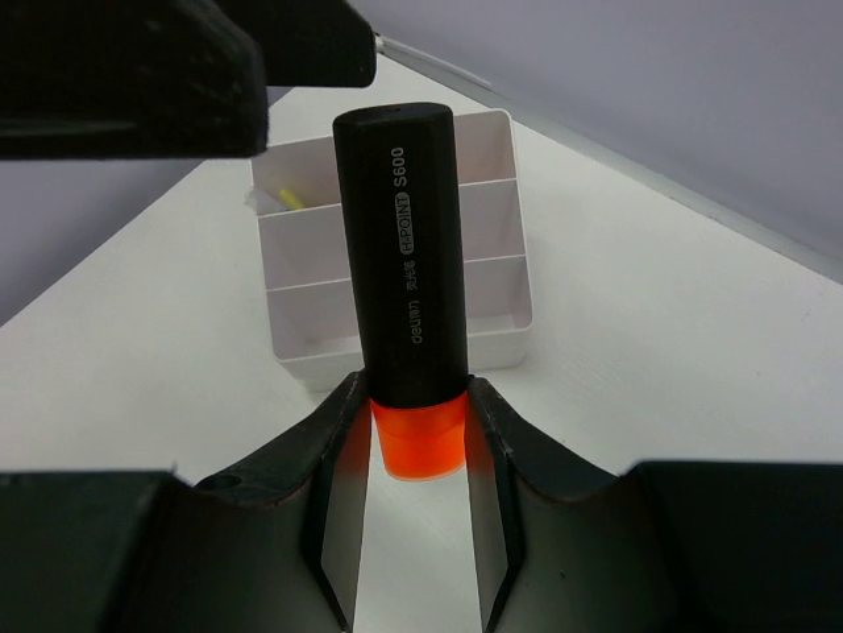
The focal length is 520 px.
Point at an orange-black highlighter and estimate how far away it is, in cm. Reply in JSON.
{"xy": [397, 152], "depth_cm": 10.4}
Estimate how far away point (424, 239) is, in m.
0.11
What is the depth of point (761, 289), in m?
0.43
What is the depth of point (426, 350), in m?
0.13
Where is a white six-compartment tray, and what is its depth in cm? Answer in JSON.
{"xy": [303, 243], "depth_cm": 40.1}
